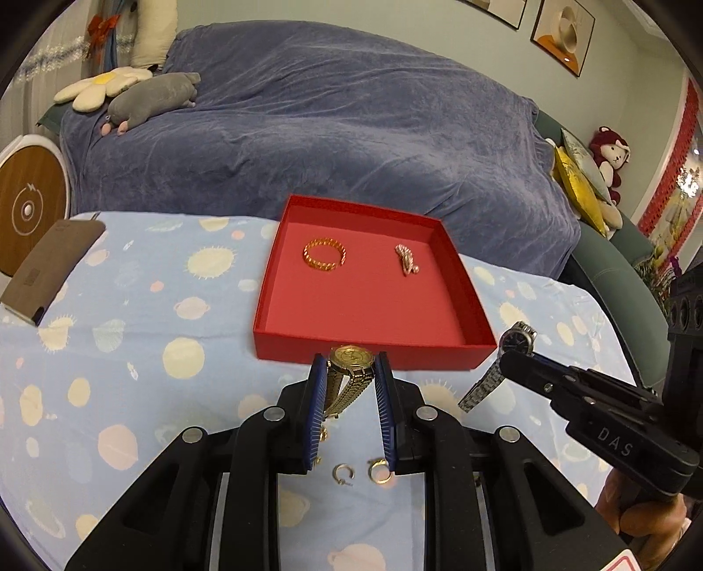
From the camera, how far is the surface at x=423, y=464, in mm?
65
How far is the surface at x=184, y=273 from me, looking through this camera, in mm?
288
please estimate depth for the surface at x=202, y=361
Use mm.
226
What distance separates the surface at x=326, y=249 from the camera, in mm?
376
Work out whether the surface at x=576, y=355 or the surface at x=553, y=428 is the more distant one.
surface at x=576, y=355
